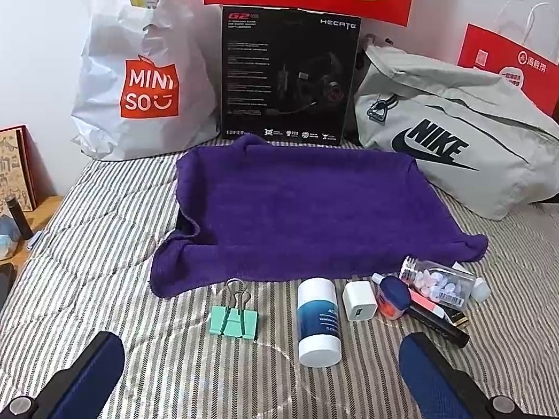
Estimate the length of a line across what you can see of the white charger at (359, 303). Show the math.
Actual size ~ 3.9 cm
Edges: (356, 281), (363, 321)
Apparent size = sqrt((363 - 356)**2 + (321 - 281)**2) = 41 px
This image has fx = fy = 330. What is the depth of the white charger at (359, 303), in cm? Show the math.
Distance = focal length * actual size / apparent size = 330 * 3.9 / 41 = 31.4 cm
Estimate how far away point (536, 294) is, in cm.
32.2
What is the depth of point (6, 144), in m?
0.581
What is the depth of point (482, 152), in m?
0.386
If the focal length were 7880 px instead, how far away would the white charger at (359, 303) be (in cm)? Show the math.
Distance = focal length * actual size / apparent size = 7880 * 3.9 / 41 = 749.6 cm
